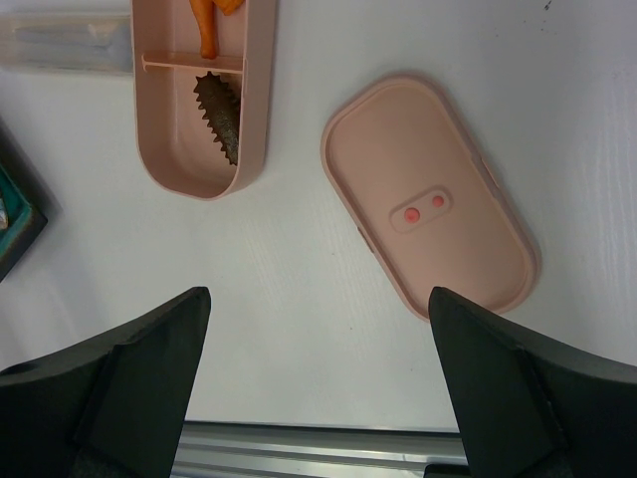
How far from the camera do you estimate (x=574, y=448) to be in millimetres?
66

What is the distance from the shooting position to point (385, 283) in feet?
1.03

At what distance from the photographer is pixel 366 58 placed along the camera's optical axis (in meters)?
0.27

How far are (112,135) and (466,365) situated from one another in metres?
0.39

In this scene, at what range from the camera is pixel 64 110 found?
398 millimetres

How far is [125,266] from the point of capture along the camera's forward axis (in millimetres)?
432

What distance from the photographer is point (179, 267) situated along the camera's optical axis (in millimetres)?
400

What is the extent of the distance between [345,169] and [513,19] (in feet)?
0.46

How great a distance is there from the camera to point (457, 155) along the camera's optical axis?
0.26 m

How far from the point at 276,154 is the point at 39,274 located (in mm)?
399

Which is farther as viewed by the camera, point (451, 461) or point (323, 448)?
point (323, 448)

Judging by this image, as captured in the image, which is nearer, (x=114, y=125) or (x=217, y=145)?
(x=217, y=145)

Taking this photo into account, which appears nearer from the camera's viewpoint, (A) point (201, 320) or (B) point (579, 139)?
(A) point (201, 320)

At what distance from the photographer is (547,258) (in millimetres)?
262

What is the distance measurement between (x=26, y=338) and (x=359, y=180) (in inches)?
22.46

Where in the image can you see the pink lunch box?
[169,129]

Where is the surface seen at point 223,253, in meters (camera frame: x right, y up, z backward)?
(-0.094, -0.010, -0.372)

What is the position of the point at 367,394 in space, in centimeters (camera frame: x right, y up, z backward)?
(4.1, -13.8, -35.5)
